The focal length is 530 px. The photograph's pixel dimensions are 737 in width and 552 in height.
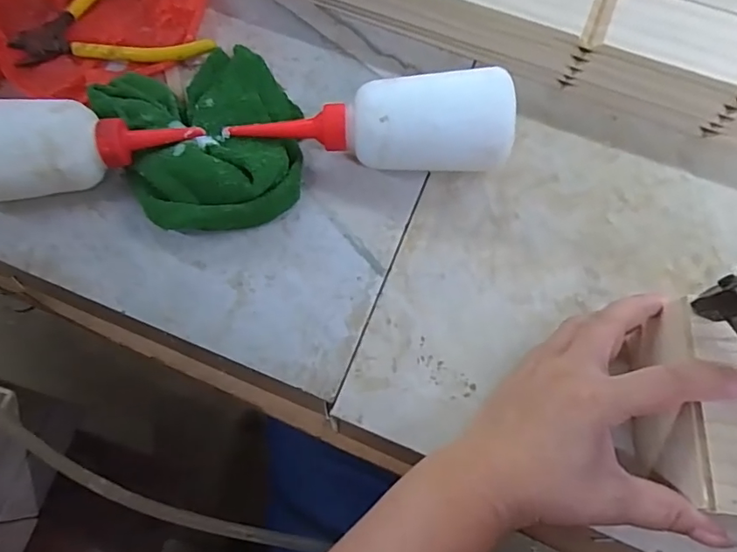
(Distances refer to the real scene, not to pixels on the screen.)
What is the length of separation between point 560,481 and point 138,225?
0.286 metres

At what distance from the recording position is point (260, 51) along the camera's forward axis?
40.2 cm

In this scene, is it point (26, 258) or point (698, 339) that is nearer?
point (698, 339)

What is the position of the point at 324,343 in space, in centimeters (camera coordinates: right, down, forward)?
(-2.7, 4.1, 32.1)

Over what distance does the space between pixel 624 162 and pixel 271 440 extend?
355 mm

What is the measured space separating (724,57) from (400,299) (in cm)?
25.1

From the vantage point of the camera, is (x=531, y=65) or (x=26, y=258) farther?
(x=531, y=65)

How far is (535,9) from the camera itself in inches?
14.08

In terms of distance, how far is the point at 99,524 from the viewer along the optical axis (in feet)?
1.547

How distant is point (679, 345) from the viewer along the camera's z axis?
278 millimetres

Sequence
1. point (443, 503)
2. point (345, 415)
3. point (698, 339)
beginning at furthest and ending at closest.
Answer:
point (345, 415), point (698, 339), point (443, 503)

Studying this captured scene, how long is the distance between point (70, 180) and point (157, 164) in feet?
0.172

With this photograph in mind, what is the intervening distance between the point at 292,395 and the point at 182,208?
0.442 ft

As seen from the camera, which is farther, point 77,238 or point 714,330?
point 77,238

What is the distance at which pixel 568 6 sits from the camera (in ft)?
1.178

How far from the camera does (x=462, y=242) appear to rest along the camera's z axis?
13.79 inches

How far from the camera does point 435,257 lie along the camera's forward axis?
0.345 metres

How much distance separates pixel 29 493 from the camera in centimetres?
45.2

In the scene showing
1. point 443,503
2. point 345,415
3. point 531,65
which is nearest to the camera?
point 443,503

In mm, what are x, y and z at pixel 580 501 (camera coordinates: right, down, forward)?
(95, 102, 247)

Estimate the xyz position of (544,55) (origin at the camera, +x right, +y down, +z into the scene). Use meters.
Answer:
(0.120, -0.152, 0.376)

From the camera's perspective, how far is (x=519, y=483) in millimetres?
247

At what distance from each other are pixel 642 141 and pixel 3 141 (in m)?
0.411
